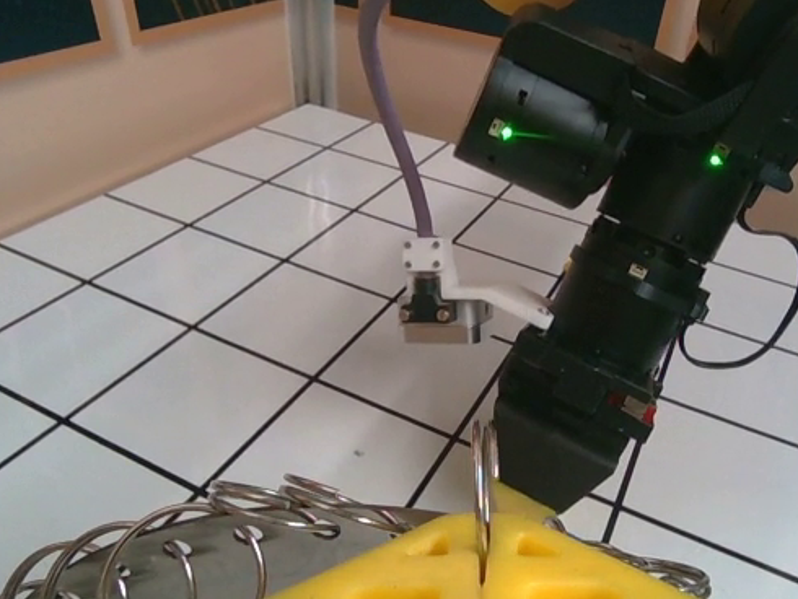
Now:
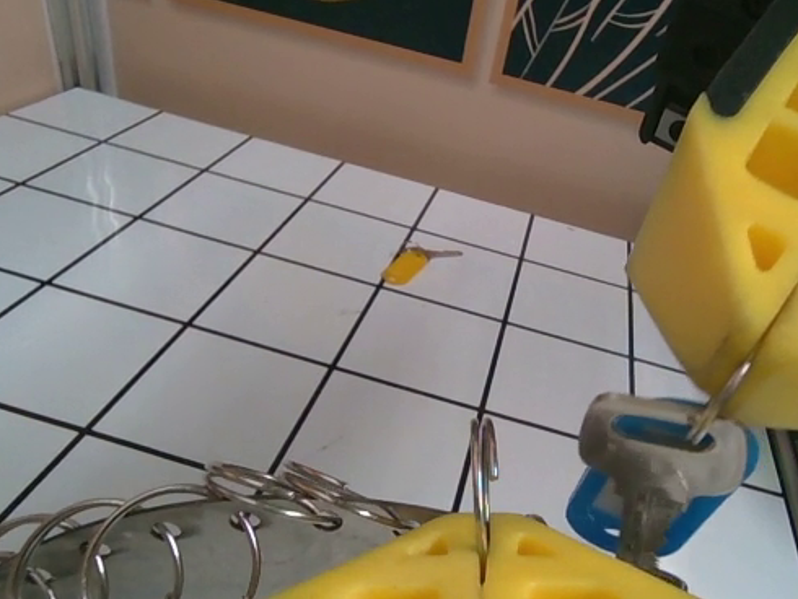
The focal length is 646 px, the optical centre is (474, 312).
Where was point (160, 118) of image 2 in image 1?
[373, 127]
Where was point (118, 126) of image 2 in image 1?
[339, 134]
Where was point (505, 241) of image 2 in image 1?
hidden
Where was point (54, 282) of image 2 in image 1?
[289, 260]
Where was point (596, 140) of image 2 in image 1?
hidden
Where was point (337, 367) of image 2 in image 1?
hidden
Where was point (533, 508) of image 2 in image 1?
[703, 491]
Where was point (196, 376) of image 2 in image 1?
[398, 343]
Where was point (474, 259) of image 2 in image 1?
hidden
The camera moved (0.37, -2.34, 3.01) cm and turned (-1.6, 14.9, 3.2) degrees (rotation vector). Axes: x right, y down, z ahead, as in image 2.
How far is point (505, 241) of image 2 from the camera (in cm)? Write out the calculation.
In image 1: hidden, so can't triangulate
Depth ≈ 59.4 cm
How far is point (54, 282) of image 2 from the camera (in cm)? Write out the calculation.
In image 1: (289, 260)
Lens distortion: small
Without the rotation = (289, 260) rotated by (1.6, -14.9, -3.2) degrees = (83, 251)
Parallax in y = 251 - 282 = -31 px
Pixels from centre = 251 - 312 = -61 px
Depth = (focal length * move down - pixels from centre * move ahead) / parallax = (646 * (-2.34) - (-61) * 3.01) / (-31) = (-1511.64 - (-183.61)) / (-31) = -1328.03 / (-31) = 42.8 cm
